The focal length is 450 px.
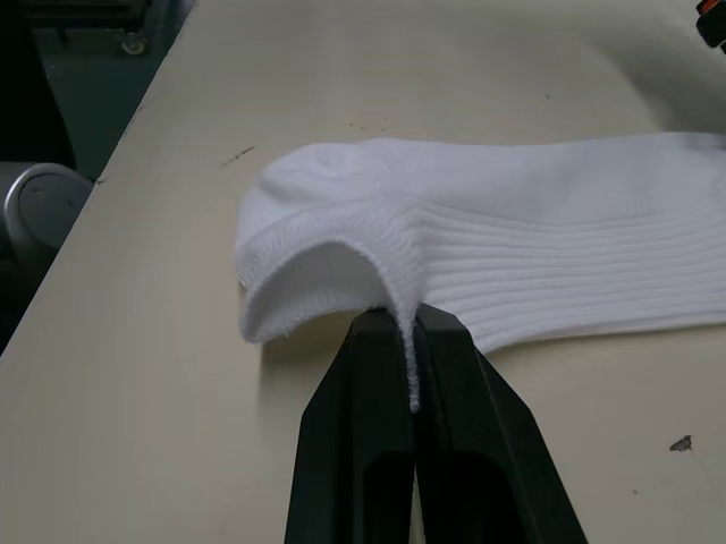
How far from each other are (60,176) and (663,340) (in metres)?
0.339

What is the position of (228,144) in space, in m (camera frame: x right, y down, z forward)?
(-0.047, -0.044, 0.154)

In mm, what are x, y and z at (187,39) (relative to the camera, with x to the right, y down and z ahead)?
(-77, -102, 193)

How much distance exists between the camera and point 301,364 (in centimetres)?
10.5

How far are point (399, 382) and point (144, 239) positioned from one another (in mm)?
94

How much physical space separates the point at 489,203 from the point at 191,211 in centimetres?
9.1

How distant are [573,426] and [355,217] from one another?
0.225ft

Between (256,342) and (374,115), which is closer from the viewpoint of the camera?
(256,342)

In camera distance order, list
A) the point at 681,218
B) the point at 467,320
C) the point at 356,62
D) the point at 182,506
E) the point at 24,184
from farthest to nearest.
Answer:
1. the point at 24,184
2. the point at 356,62
3. the point at 681,218
4. the point at 467,320
5. the point at 182,506

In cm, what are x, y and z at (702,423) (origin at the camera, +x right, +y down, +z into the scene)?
(8.0, 3.6, 10.3)

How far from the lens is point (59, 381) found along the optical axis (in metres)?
0.100

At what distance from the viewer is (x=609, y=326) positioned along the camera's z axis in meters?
0.115

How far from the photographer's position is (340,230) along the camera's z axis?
9.4 cm

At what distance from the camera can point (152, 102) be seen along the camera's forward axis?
0.166 meters

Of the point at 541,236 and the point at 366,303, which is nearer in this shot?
the point at 366,303

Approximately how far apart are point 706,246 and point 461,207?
3.16 inches

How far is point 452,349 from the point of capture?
7.2 cm

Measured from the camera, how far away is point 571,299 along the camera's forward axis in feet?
0.388

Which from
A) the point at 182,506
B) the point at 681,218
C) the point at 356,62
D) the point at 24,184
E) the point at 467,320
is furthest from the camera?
the point at 24,184

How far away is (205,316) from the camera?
11.3cm

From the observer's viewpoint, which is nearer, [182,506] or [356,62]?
[182,506]

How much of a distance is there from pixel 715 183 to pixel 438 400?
15.5 cm

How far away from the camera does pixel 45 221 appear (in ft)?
0.905
